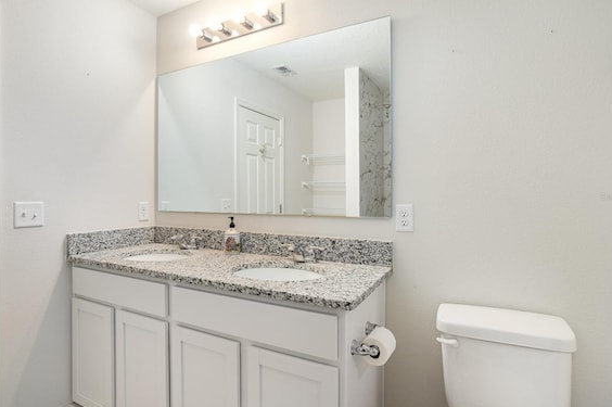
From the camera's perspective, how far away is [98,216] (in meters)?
1.83

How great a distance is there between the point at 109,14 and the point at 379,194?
1797 mm

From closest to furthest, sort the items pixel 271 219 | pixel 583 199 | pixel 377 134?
pixel 583 199
pixel 377 134
pixel 271 219

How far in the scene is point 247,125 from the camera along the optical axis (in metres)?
1.84

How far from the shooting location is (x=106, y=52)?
1845 mm

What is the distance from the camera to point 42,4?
5.11 ft

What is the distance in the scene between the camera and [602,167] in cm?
119

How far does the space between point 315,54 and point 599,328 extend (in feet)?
5.11

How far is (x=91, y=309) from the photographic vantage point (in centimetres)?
162

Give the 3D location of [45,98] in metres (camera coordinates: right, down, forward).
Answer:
(-1.26, -0.51, 1.58)

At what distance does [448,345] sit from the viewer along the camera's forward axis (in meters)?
1.21

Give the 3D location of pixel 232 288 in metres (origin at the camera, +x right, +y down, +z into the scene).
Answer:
(-0.26, 0.30, 1.20)

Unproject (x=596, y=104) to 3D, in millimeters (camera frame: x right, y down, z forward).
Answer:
(985, -337, 1192)

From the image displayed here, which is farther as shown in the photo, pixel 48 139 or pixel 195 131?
pixel 195 131

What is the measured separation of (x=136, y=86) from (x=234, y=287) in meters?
1.52

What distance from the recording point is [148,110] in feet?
6.87

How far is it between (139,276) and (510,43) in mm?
1754

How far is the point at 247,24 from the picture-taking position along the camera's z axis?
1.79 metres

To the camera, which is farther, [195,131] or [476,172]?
[195,131]

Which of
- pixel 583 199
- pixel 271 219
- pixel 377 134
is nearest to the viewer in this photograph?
pixel 583 199

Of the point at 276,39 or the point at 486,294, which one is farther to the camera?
the point at 276,39

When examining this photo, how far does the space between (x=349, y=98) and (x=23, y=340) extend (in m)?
1.88

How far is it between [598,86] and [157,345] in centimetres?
190
